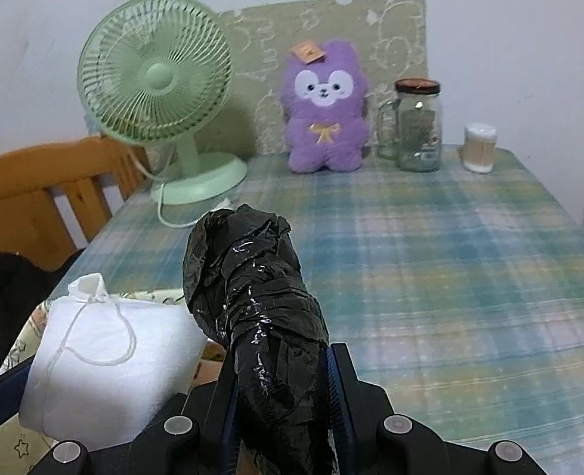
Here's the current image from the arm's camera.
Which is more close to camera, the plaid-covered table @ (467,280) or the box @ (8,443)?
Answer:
The box
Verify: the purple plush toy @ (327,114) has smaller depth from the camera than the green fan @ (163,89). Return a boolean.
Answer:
False
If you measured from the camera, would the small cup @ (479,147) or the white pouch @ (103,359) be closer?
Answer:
The white pouch
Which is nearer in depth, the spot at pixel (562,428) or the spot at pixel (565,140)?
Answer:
The spot at pixel (562,428)
